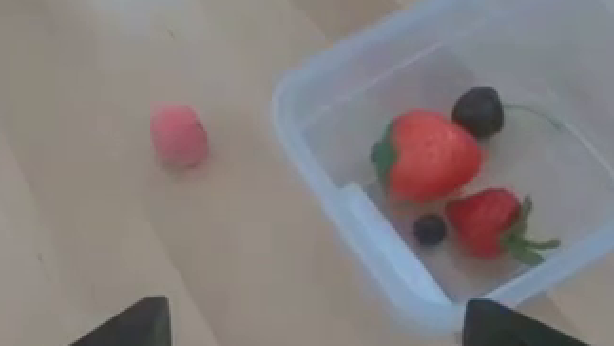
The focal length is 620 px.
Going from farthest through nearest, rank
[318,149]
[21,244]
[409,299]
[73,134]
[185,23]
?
[185,23], [73,134], [21,244], [318,149], [409,299]

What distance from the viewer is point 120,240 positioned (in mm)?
315

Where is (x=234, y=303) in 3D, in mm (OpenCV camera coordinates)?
(-36, 64, 296)

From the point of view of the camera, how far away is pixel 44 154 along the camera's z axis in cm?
34.3

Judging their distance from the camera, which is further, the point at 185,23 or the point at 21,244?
the point at 185,23

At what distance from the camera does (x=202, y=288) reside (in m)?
0.301

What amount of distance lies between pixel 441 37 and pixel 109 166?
187 millimetres

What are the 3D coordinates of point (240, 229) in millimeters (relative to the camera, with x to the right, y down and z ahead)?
(-35, 29, 315)

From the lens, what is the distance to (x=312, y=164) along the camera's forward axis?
0.771 ft

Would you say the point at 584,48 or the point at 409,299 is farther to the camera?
the point at 584,48

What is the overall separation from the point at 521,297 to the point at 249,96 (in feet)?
0.652

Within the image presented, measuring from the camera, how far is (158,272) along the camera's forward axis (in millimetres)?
305

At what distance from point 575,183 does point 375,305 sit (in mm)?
119

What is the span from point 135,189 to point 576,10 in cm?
23.8

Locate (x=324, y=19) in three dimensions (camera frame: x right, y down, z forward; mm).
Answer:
(9, -91, 379)

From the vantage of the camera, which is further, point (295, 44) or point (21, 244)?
point (295, 44)

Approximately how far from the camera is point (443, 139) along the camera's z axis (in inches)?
11.34

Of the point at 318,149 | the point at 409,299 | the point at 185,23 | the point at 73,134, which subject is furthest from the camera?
the point at 185,23

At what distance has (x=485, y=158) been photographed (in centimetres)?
32.6

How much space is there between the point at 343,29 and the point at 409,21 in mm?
113

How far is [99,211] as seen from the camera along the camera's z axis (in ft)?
1.063

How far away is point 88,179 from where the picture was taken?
1.095 feet

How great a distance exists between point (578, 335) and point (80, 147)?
27.5 centimetres
